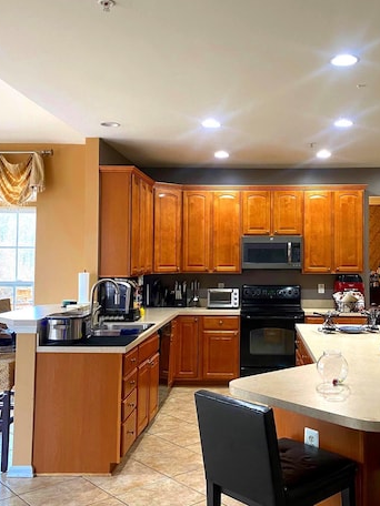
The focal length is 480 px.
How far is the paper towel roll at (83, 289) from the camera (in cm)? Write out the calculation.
Edges: (84, 270), (83, 304)
Physical span ≈ 31.0 cm
Apparent span = √((84 − 83)² + (304 − 270)²) = 34 px
Depth = focal length × physical span ÷ apparent span = 480 × 31.0 ÷ 34 = 437.6 cm
